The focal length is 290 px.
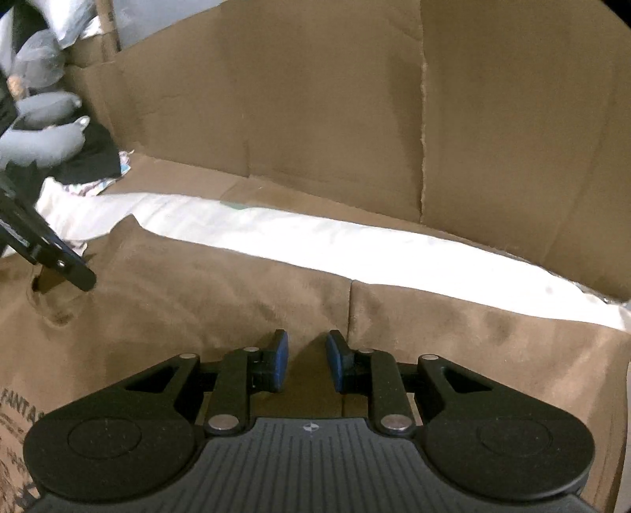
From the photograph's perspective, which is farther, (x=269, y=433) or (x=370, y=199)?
(x=370, y=199)

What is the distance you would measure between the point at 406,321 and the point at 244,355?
11.1cm

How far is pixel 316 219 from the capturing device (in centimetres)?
26.9

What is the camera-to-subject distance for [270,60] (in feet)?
0.749

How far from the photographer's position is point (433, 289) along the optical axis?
0.635ft

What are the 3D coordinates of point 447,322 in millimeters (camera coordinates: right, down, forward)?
(84, 33, 170)

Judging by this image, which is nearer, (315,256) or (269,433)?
(269,433)

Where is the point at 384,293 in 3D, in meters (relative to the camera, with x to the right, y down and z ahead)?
(0.046, 0.015, 0.187)

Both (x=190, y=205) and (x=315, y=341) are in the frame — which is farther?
(x=190, y=205)

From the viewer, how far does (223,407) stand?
6.1cm

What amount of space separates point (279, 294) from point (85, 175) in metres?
0.463

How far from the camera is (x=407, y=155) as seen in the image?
227mm

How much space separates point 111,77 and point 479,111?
1.905ft

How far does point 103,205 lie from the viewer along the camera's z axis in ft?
1.113

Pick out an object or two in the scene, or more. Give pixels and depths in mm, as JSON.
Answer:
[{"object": "white sheet", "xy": [394, 257], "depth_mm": 222}, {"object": "brown T-shirt", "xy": [237, 308], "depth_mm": 174}]

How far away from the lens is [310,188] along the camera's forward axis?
1.011 feet

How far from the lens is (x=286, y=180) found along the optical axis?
1.054ft

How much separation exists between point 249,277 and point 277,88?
19.4cm
